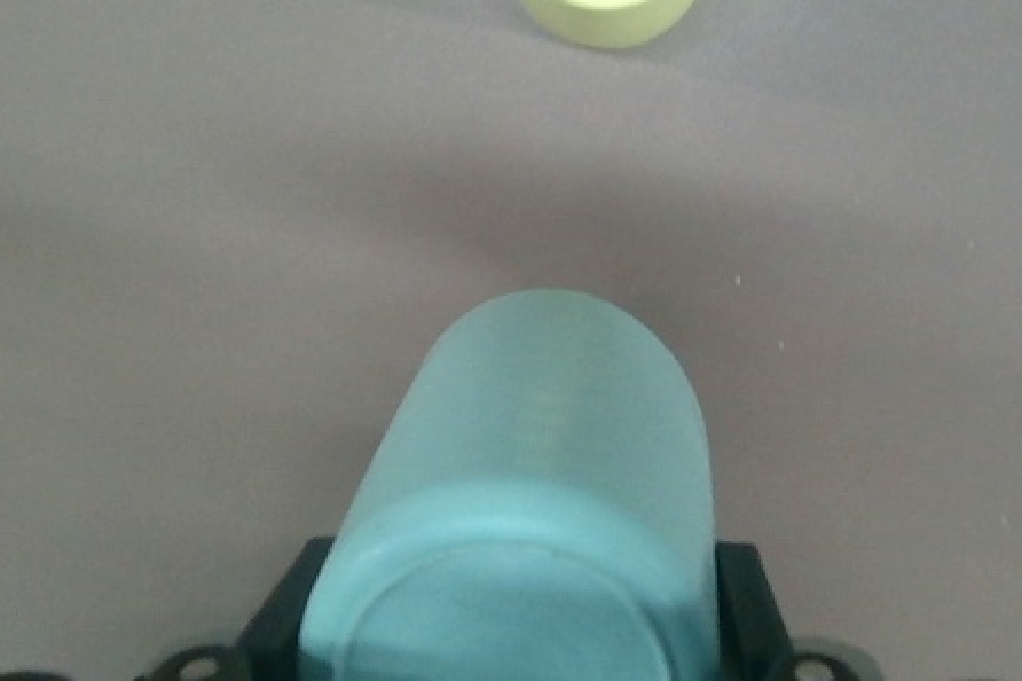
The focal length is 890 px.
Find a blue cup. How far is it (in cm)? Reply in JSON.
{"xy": [512, 622], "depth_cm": 11.1}
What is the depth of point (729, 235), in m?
0.343
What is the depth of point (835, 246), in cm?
34.3
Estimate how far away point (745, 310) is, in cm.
34.9
